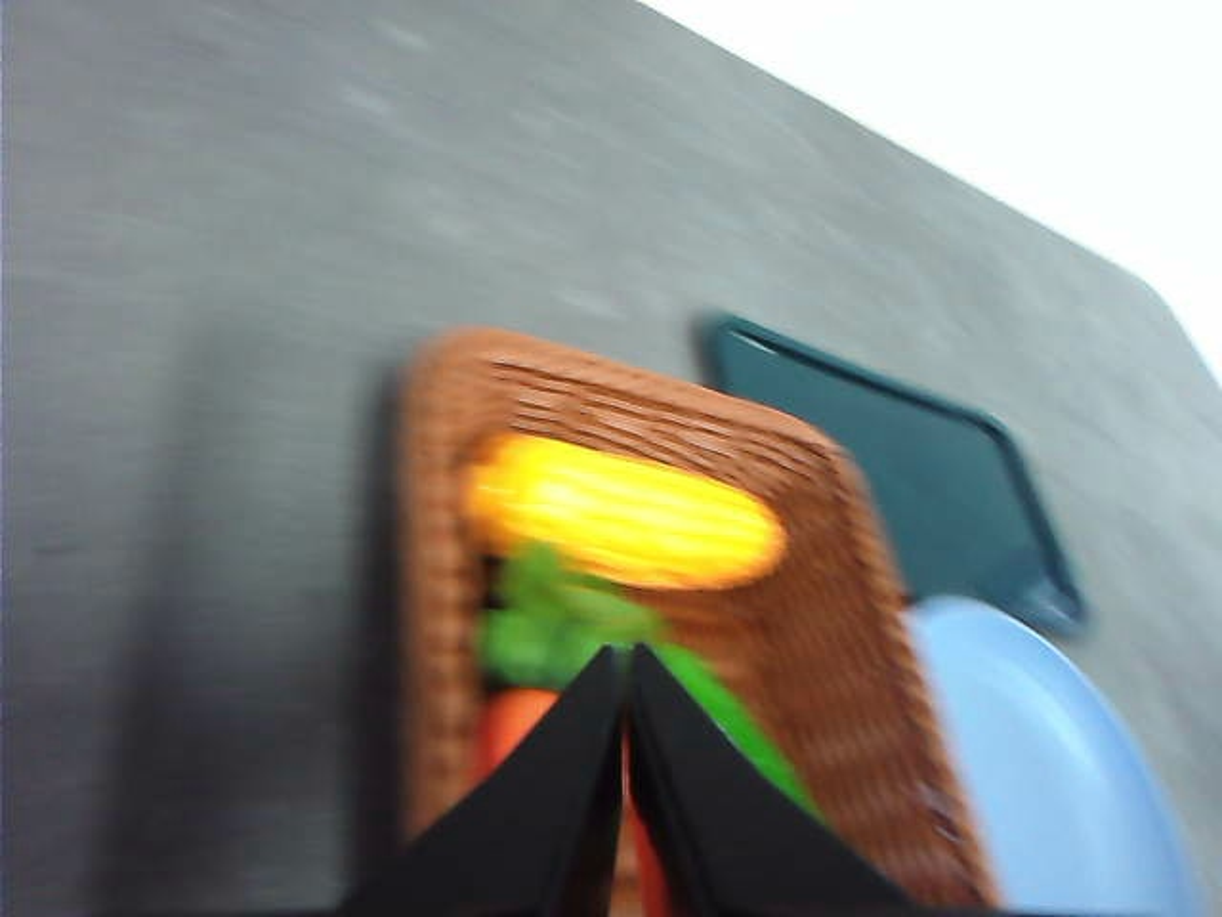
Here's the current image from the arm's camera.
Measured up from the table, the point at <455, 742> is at 7cm.
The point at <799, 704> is 2cm above the table.
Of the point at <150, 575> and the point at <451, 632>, the point at <150, 575> is lower.
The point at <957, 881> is 5cm above the table.
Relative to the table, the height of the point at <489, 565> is 4cm.
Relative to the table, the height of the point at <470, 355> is 7cm.
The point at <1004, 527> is 0cm above the table.
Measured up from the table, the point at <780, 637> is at 2cm.
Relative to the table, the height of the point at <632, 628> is 8cm.
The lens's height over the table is 26cm.
